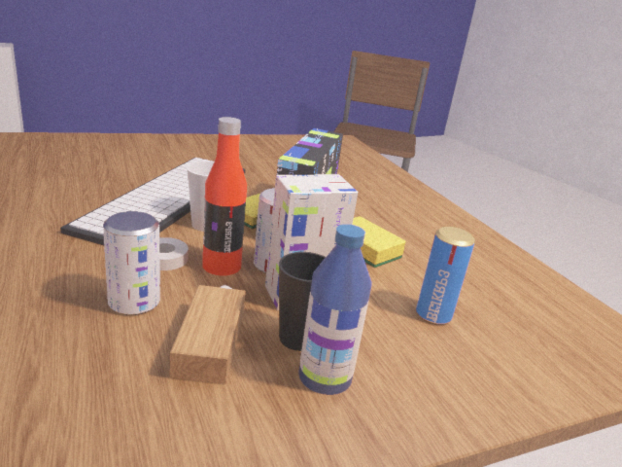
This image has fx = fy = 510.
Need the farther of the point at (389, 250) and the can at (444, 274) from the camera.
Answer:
The point at (389, 250)
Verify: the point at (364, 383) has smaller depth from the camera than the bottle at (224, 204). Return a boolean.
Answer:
True
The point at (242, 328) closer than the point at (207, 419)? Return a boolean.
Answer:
False
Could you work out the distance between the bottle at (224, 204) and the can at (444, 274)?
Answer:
0.319 meters
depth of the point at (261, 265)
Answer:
0.791 meters
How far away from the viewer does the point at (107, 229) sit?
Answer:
0.614 meters
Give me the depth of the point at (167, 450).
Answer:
0.486 meters
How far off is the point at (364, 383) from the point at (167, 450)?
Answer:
0.233 meters
